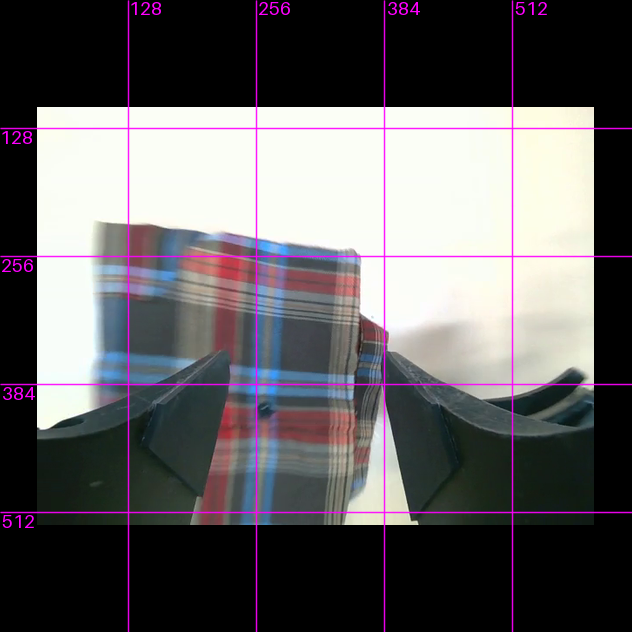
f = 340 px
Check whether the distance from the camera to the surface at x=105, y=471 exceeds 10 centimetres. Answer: no
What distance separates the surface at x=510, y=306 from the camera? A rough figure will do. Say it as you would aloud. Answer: forty centimetres
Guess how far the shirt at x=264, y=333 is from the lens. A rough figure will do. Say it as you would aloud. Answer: twenty-nine centimetres
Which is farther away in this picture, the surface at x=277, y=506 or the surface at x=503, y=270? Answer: the surface at x=503, y=270
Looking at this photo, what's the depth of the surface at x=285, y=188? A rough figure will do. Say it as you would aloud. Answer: thirty-four centimetres
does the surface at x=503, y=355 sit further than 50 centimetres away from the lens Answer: no
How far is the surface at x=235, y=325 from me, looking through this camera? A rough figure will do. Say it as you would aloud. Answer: twenty-eight centimetres
